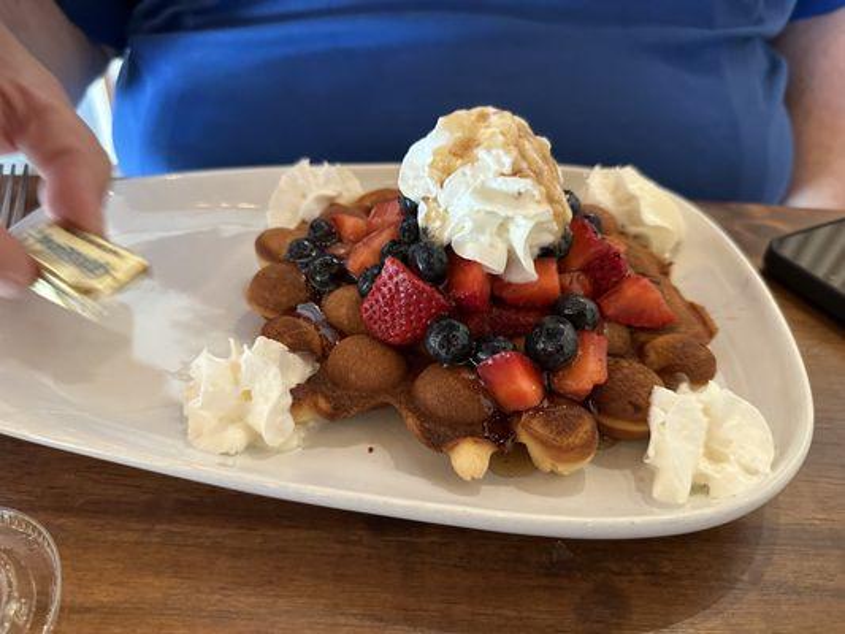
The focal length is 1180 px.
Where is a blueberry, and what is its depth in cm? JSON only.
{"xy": [552, 343], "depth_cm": 43.5}
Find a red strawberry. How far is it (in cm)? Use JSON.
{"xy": [401, 305], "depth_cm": 44.6}
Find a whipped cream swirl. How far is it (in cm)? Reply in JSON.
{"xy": [244, 397], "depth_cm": 44.0}
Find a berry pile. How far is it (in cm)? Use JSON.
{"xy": [487, 303], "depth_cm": 45.7}
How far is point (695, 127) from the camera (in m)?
0.605
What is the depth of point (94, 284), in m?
0.447
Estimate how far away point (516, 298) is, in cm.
45.7
